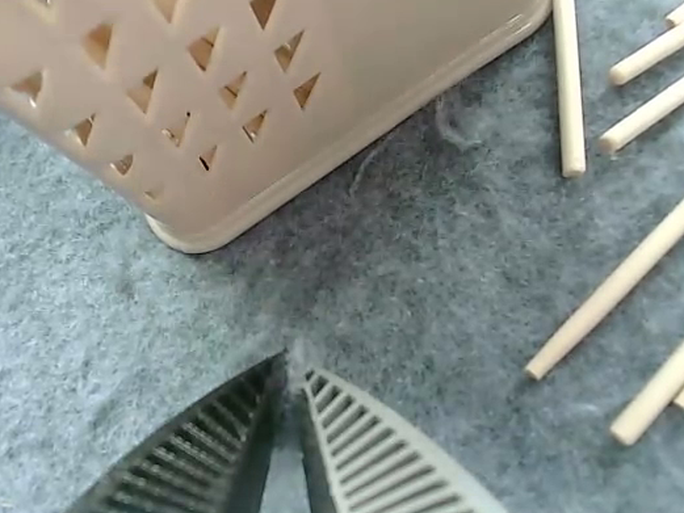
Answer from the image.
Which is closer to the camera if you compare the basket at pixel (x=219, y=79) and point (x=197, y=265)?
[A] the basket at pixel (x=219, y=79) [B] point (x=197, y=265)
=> A
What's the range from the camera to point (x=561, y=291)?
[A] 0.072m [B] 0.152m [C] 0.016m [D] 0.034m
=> B
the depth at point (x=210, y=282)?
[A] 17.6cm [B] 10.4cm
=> A
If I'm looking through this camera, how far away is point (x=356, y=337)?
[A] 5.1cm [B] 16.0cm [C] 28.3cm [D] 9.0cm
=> B
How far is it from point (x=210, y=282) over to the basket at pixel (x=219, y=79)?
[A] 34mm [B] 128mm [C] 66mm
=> C
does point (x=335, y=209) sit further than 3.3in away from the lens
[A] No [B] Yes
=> B
